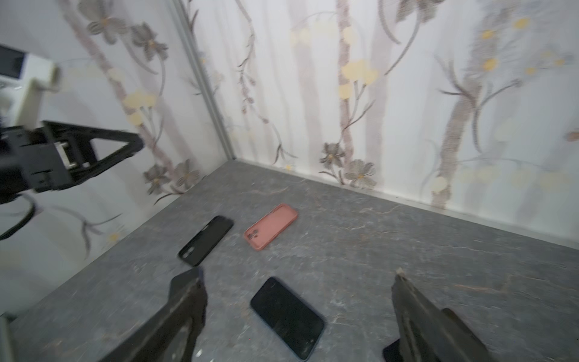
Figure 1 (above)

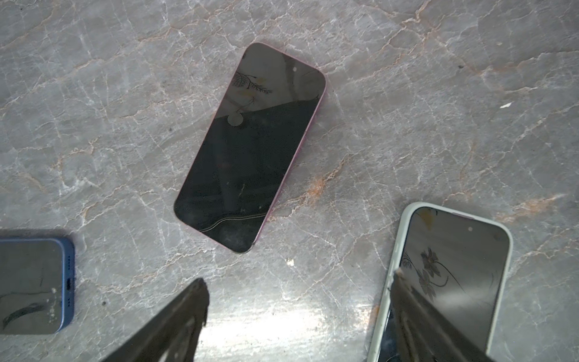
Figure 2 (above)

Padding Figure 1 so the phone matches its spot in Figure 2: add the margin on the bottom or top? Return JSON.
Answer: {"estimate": "bottom"}
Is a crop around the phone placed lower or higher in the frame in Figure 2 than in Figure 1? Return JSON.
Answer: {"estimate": "higher"}
